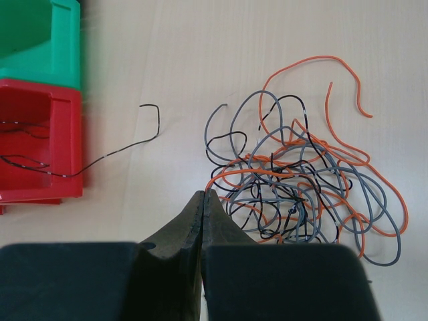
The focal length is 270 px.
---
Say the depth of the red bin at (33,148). 0.332 m
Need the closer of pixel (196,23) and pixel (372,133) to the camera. Pixel (372,133)
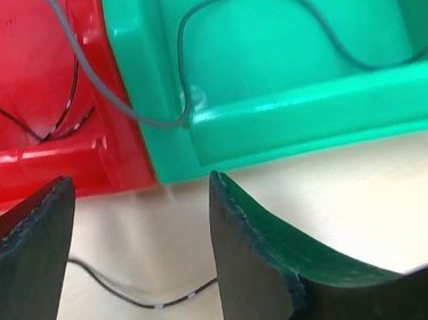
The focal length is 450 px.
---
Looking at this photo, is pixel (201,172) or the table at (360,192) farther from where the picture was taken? The table at (360,192)
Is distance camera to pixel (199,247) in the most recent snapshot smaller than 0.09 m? No
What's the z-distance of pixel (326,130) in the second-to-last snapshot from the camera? 0.232 m
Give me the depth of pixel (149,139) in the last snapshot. 0.150 m
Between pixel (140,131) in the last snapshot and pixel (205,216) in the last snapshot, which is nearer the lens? Pixel (140,131) in the last snapshot
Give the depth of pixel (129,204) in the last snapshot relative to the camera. 0.195 m
